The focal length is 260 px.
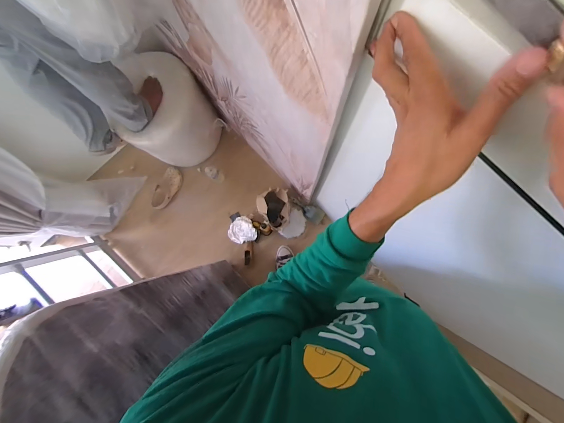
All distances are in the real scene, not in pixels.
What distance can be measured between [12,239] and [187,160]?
113.3cm

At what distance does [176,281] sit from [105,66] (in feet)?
2.435

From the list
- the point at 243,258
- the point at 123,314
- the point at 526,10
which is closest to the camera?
the point at 526,10

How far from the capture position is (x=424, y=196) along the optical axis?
9.72 inches

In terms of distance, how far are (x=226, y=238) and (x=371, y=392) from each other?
4.396 feet

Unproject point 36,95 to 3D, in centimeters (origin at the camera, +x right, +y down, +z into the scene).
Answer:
(-76.5, -36.1, 79.6)

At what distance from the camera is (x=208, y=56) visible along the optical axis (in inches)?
30.47

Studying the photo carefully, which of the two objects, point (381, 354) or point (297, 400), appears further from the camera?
point (381, 354)

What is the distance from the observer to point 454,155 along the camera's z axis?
0.225 m

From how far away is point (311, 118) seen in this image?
0.526 meters

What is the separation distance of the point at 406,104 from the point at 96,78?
977 millimetres

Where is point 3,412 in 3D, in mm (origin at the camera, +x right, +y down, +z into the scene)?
(-310, 223, 284)

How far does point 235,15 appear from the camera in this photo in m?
0.454

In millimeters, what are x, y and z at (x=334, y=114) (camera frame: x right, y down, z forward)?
(91, -167, 441)

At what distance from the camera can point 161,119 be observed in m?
1.179

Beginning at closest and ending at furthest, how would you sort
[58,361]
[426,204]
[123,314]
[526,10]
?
[526,10], [58,361], [123,314], [426,204]

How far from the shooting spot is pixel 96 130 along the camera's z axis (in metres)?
1.057

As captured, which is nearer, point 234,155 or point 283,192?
point 283,192

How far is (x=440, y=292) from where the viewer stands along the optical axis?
119.6 cm

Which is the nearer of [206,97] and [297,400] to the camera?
[297,400]

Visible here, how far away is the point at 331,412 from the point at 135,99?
1186 mm

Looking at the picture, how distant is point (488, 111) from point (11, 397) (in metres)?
0.571

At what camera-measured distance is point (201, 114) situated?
1.283 m
